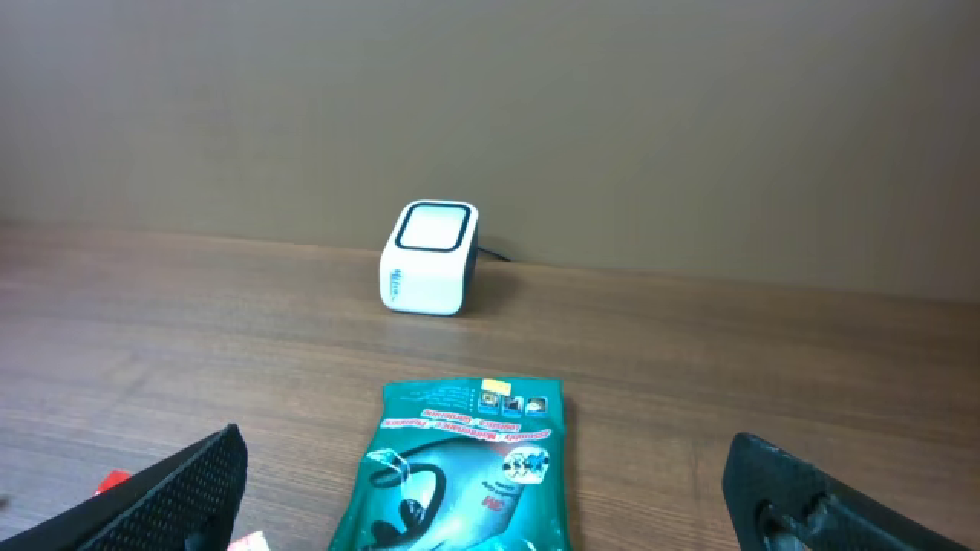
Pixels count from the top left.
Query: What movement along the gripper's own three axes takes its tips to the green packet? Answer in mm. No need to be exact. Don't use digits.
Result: left: fifteen millimetres, down: one hundred sixty-seven millimetres and forward: one hundred forty-eight millimetres
